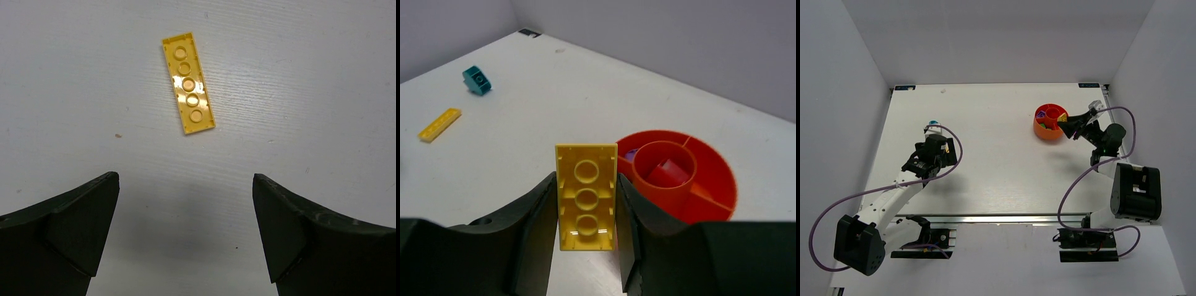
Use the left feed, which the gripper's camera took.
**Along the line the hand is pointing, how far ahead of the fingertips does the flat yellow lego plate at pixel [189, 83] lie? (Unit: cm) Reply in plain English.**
The flat yellow lego plate at pixel [189, 83] lies ahead of the gripper tips, along the gripper axis, by 12.1 cm.

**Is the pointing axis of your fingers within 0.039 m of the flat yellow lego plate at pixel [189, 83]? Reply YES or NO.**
YES

